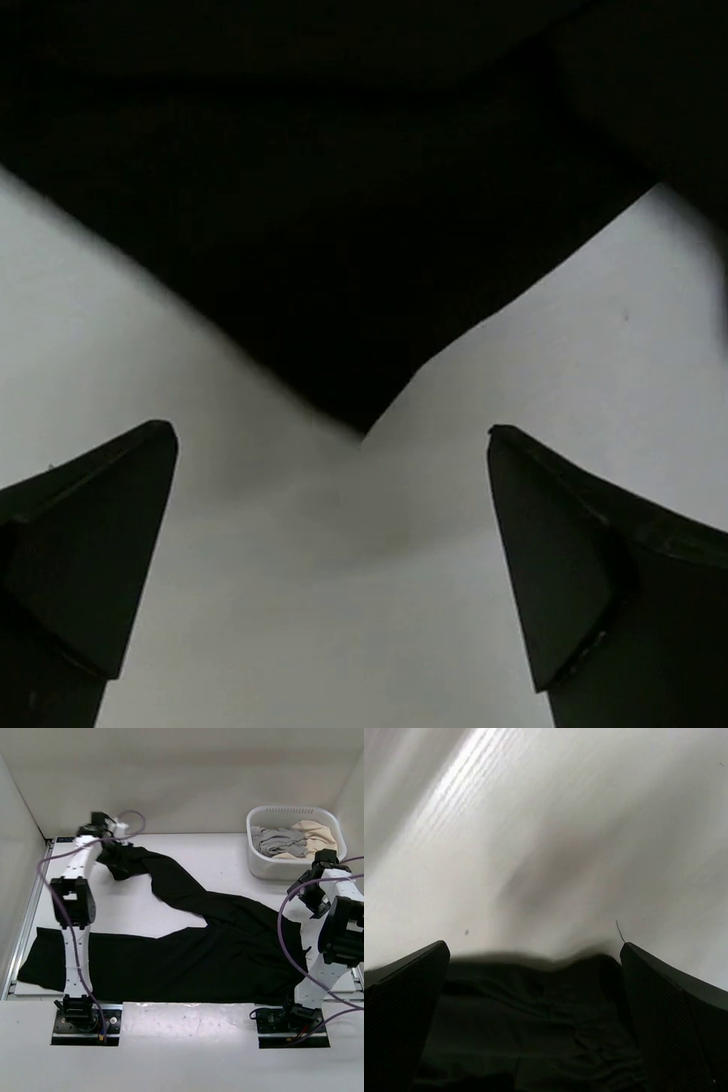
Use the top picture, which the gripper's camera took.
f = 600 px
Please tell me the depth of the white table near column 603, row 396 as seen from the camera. ~8.5 inches.
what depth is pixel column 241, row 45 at ~6.6 inches.
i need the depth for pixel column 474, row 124 ~7.2 inches.
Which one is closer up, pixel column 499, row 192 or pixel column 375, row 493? Pixel column 499, row 192.
